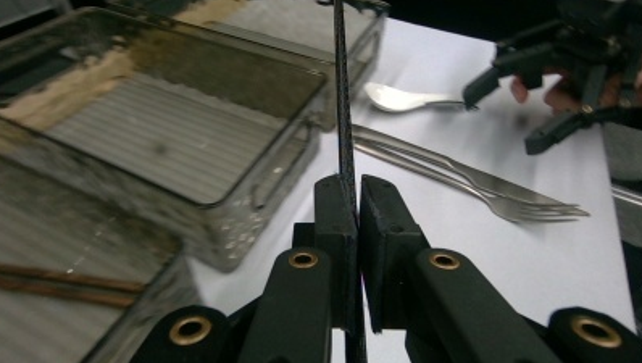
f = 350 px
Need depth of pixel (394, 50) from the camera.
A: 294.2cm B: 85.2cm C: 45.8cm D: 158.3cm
C

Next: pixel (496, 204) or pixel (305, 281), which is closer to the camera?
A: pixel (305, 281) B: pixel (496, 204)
A

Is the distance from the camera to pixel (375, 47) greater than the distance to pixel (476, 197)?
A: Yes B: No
A

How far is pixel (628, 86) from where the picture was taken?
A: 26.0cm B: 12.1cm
A

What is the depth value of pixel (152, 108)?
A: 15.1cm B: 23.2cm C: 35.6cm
C

